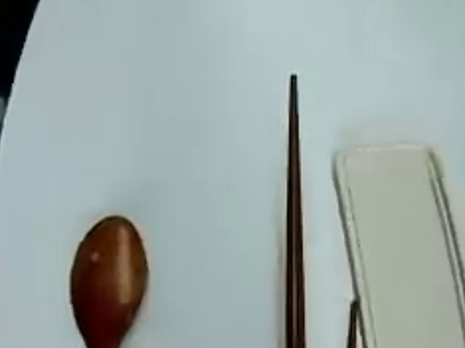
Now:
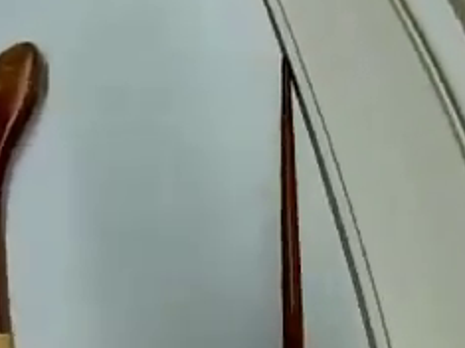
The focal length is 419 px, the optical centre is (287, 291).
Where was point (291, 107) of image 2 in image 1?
[355, 344]
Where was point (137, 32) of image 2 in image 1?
[231, 238]
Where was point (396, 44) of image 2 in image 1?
[442, 287]
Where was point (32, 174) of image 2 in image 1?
out of view
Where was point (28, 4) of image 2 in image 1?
[117, 156]
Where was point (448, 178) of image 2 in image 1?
out of view
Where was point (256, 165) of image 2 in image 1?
out of view
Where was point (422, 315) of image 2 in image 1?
out of view
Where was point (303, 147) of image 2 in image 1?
out of view
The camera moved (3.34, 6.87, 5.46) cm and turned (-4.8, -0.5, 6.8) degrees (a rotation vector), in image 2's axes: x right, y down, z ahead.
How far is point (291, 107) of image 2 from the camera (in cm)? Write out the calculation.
Match in image 1: (355, 344)
Lens distortion: too large to triangulate
Depth ≈ 13.6 cm
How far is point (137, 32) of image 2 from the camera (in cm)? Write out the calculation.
Match in image 1: (231, 238)
Lens distortion: too large to triangulate
Depth ≈ 14.1 cm
